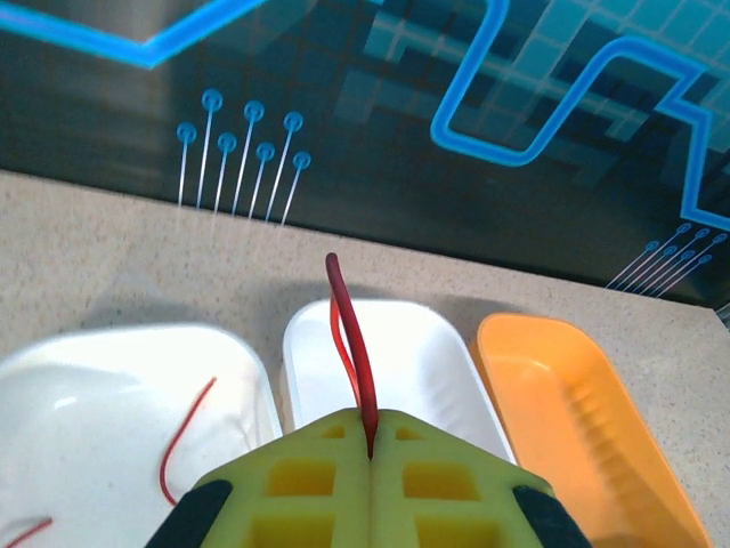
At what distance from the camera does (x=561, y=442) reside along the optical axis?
1.438 ft

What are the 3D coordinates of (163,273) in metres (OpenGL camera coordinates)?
(-0.184, 0.000, -0.404)

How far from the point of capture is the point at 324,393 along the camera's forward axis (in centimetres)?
38.1

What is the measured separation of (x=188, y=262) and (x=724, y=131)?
58.4cm

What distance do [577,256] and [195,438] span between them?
532 millimetres

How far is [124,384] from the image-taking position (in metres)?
0.318

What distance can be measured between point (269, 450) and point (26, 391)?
28.1 cm

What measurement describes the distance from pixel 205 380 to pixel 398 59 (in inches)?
12.28

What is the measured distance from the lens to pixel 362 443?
0.075 meters

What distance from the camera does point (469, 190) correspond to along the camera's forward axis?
503 millimetres

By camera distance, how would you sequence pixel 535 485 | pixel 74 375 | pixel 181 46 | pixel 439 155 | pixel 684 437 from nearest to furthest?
1. pixel 535 485
2. pixel 74 375
3. pixel 181 46
4. pixel 439 155
5. pixel 684 437

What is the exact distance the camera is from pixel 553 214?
0.547m

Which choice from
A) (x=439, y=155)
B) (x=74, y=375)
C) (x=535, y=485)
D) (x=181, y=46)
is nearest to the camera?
(x=535, y=485)

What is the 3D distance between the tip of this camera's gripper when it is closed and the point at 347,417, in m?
0.011

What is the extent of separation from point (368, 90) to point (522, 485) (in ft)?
1.291

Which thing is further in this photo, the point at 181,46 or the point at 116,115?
the point at 116,115

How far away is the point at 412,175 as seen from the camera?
1.570ft

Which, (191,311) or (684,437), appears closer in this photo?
(191,311)

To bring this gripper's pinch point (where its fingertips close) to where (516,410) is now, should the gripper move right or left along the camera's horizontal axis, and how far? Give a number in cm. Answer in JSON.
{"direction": "right", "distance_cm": 15.0}

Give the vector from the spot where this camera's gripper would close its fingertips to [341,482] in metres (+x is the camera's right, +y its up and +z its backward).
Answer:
(-0.005, 0.004, 0.029)

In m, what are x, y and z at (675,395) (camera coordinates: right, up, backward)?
(0.394, -0.155, -0.557)

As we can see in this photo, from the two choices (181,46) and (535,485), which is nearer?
(535,485)

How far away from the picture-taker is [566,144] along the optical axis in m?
0.472

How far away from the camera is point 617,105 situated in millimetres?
444

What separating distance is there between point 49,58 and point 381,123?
0.280m

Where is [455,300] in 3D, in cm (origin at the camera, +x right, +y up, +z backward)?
(10.7, -3.2, -52.3)

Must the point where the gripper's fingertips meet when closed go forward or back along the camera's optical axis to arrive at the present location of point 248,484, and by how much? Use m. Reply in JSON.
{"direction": "back", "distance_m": 0.030}
